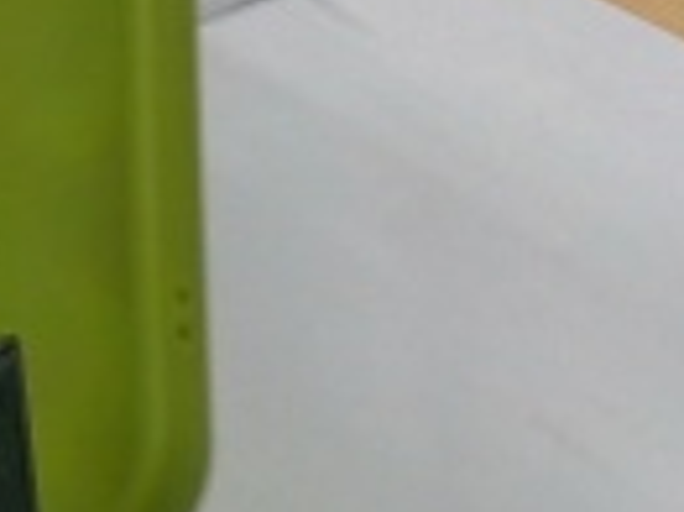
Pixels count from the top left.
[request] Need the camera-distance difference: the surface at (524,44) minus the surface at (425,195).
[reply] 3.2 inches
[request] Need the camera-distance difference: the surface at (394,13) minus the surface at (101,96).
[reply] 11.1 inches
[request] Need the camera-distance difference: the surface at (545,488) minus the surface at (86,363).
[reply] 5.0 inches
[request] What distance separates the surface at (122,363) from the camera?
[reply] 5.0 inches
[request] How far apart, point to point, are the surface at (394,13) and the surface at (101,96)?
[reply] 11.6 inches
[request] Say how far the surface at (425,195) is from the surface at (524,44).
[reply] 4.3 inches
